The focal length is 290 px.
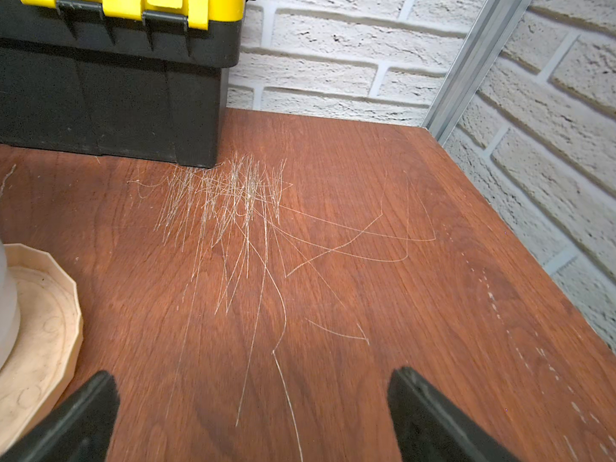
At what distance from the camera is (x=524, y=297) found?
12.23 inches

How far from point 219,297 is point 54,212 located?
0.156m

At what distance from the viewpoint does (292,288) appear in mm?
240

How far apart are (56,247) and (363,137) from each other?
0.401 meters

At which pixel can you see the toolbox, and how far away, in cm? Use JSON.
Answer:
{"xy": [59, 82], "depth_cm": 22.0}

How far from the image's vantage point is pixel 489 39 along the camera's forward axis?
46.3 cm

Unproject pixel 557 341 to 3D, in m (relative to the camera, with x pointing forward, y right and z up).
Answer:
(0.290, 0.207, -0.087)

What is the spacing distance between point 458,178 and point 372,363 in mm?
297

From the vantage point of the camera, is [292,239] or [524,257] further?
[524,257]

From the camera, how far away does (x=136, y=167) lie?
0.876 feet

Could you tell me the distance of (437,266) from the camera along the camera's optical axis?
31.0cm

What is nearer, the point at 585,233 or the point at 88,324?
the point at 88,324

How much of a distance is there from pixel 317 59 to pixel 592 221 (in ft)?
1.214

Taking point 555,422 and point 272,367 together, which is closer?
point 272,367

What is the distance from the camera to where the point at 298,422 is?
0.585 feet

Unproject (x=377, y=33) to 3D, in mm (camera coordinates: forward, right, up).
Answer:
(439, 97, 270)

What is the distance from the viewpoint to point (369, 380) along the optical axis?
0.212 m

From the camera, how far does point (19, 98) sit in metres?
0.219
